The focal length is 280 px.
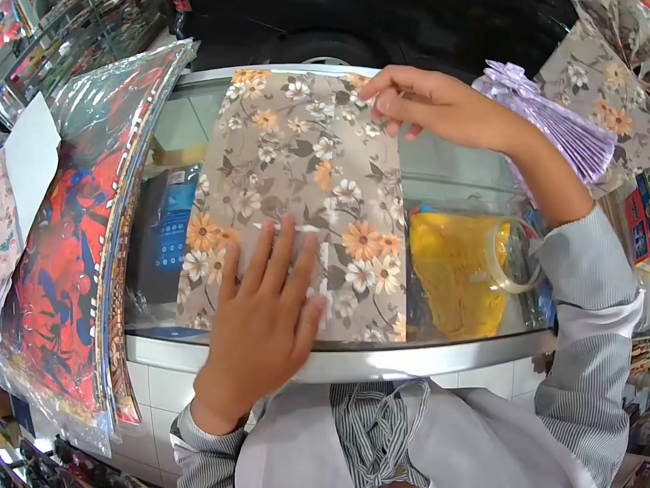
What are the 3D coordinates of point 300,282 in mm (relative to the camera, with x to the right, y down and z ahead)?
(-21, 33, 235)

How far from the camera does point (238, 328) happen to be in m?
0.200

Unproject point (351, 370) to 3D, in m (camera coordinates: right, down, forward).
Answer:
(0.024, 0.112, 0.229)

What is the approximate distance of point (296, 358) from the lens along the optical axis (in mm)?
205

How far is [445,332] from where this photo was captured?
37.7cm

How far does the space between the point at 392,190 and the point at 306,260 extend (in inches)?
4.34

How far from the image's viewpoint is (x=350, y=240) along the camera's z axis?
0.842 ft

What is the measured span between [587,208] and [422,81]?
165 mm

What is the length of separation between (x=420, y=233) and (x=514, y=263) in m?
0.218

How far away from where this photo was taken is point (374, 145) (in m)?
0.282

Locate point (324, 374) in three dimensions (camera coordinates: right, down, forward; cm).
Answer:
(-0.1, 11.4, 22.6)

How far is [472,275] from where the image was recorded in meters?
0.423

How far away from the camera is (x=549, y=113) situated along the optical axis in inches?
8.12

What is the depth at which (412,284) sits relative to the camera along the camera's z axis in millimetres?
428

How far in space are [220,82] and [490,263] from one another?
0.406m

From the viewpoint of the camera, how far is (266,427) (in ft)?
0.716

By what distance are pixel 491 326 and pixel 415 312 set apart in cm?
13.6
